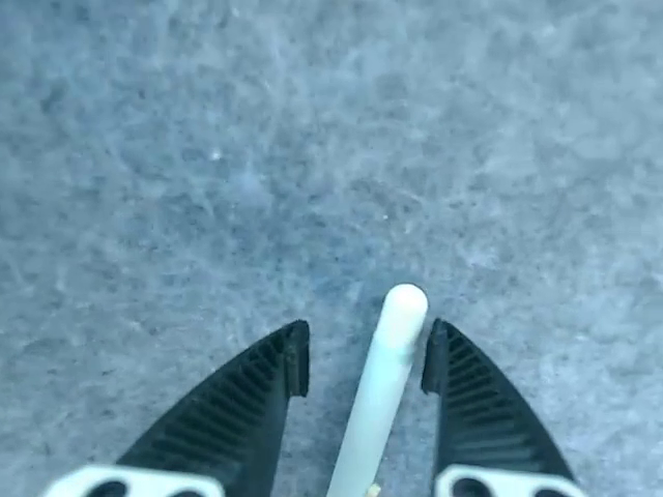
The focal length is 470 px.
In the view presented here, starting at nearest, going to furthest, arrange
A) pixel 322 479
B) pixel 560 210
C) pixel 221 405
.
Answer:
1. pixel 221 405
2. pixel 560 210
3. pixel 322 479

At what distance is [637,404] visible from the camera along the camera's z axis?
12.9 centimetres

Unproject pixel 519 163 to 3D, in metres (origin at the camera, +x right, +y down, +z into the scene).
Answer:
(0.042, -0.020, 0.111)

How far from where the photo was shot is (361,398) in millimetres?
129

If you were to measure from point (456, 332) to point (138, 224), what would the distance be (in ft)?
0.29

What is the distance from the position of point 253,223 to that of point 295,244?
0.040ft

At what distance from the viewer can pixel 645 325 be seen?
0.12 metres

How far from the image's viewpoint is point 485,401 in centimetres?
9.4

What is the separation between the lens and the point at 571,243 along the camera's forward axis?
4.58 inches

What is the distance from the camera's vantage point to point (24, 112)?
0.12m

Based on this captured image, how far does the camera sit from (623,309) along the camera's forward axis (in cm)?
12.1

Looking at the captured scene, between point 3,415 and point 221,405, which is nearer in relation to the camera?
point 221,405

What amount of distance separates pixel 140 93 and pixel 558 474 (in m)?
0.12

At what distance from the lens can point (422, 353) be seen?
13.0 centimetres

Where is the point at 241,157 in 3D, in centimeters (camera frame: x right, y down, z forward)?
(-2.5, -2.3, 11.6)

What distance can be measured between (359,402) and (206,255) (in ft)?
0.19

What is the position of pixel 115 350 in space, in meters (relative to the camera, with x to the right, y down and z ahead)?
(-0.066, 0.030, 0.137)

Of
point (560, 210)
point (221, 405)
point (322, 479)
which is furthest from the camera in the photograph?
point (322, 479)

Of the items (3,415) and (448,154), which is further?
(3,415)

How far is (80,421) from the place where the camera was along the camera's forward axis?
14.6 centimetres

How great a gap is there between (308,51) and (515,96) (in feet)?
0.16

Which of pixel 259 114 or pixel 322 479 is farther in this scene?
pixel 322 479
